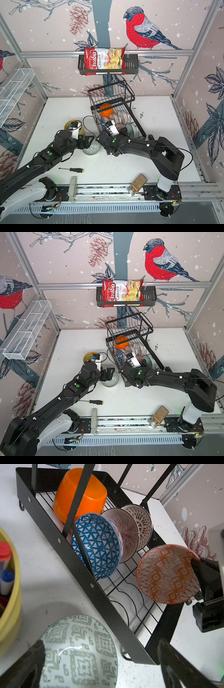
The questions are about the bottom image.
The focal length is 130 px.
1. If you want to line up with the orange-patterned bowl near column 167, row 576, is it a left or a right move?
right
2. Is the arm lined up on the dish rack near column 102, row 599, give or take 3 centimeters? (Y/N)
N.
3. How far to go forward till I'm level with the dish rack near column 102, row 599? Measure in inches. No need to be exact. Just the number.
4
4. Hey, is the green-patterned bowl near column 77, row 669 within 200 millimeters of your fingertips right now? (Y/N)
Y.
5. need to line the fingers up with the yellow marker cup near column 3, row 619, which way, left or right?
left
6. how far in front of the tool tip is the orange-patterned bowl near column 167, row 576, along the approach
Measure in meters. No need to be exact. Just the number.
0.19
